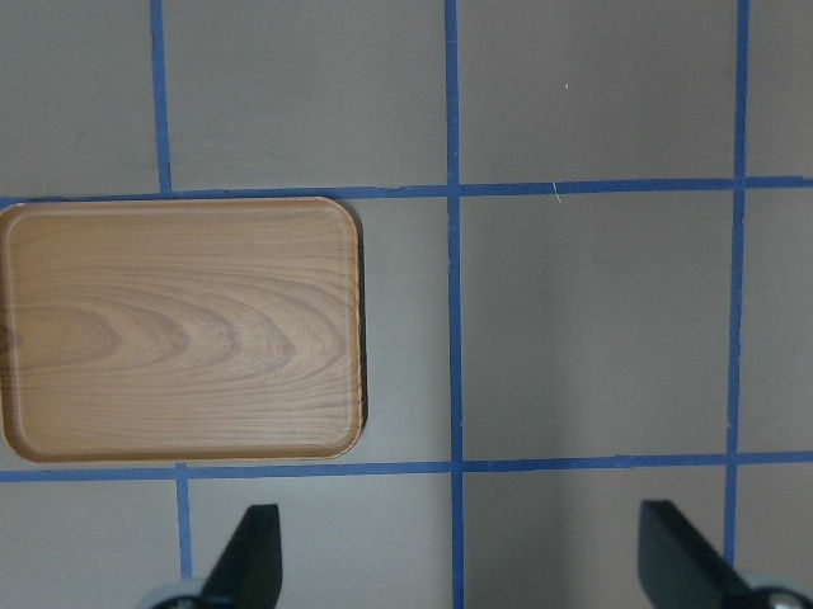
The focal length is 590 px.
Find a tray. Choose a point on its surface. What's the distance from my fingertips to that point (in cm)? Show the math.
Where the fingertips would meet: pixel (455, 517), depth: about 16.0 cm
Tray: pixel (178, 329), depth: about 50.7 cm
Forward = object depth - fingertip depth = 50.7 - 16.0 = 34.7 cm
Right of the fingertips: about -21.1 cm
Down from the fingertips: about -3.8 cm
Total distance = sqrt(forward^2 + right^2 + down^2) = sqrt(34.7^2 + (-21.1)^2 + (-3.8)^2) = 40.8 cm
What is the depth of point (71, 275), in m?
0.502
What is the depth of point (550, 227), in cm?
50.2
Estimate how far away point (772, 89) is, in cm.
49.3
